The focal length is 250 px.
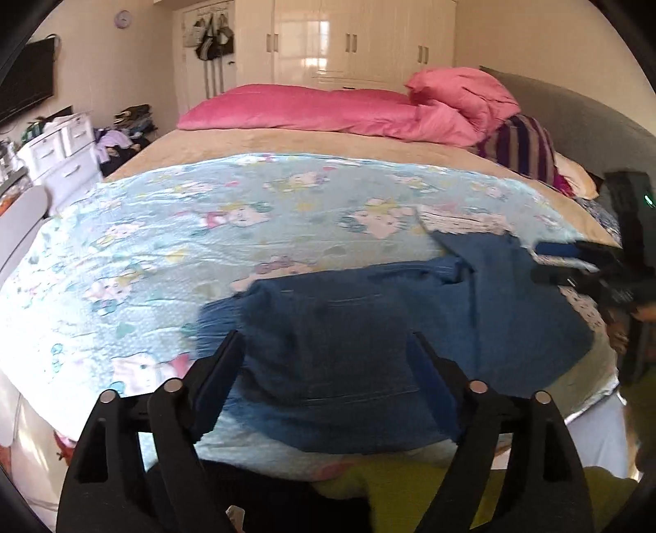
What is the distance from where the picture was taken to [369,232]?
0.352 metres

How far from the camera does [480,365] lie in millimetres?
188

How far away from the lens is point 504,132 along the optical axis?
30.52 inches

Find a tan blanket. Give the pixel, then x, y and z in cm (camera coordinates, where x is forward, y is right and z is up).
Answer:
(287,144), at (69.6, -11.7, 38.7)

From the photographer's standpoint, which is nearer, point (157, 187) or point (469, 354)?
point (469, 354)

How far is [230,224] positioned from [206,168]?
11.70 inches

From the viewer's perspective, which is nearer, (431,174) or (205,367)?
(205,367)

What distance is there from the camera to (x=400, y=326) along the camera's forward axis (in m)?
0.208

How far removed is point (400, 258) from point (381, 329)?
0.450ft

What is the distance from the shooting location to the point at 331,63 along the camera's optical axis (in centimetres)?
191.3

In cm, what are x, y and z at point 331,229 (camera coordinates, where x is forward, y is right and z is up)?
(35.3, 0.8, 5.8)

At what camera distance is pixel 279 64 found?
188.4 centimetres

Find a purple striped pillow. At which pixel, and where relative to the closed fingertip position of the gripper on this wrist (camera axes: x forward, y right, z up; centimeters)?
(520, 145), offset (58.2, 80.6, 55.4)

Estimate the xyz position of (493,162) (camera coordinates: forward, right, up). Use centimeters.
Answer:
(77.9, 66.9, 43.3)

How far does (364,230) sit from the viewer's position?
1.166 feet

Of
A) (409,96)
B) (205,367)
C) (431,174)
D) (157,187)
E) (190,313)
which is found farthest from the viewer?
(409,96)

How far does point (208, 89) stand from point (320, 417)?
11.791 ft

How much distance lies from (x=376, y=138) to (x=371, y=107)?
167 mm

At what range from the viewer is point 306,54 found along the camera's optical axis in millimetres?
1825
